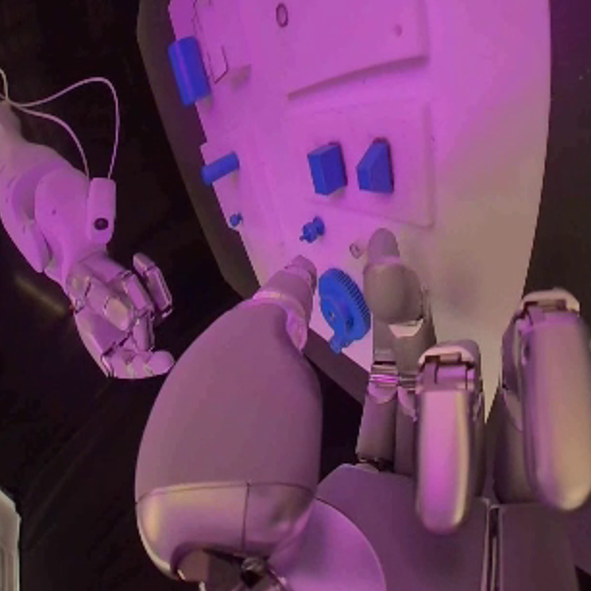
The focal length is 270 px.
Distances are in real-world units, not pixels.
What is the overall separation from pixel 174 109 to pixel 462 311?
568 millimetres

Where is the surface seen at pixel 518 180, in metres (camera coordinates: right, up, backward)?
(0.090, 0.041, -0.080)

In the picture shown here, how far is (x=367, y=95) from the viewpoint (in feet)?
0.410

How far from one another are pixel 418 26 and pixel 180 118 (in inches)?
19.74

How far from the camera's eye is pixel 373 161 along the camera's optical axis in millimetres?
119

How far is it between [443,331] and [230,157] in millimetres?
247

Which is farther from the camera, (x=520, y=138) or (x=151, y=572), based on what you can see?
(x=151, y=572)

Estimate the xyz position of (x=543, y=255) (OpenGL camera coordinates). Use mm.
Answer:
(109, 17, -83)

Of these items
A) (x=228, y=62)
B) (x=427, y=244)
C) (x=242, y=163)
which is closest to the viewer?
(x=427, y=244)

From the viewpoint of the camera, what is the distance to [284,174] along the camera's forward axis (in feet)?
0.761

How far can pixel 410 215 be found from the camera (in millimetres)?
133

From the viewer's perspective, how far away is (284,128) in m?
0.197

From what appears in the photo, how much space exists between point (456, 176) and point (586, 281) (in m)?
0.073

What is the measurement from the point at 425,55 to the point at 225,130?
0.258m

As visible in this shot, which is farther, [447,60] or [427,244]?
[427,244]

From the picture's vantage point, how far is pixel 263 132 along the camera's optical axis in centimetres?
22.9

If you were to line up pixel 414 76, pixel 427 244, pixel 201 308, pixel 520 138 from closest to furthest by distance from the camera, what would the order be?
pixel 520 138
pixel 414 76
pixel 427 244
pixel 201 308

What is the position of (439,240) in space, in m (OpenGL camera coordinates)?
(0.078, 0.026, -0.130)

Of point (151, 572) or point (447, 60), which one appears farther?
point (151, 572)

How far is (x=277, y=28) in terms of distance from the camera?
0.477 ft

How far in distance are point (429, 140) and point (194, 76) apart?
27.8 cm

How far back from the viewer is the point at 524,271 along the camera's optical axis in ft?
0.308

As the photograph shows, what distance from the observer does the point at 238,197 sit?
330mm
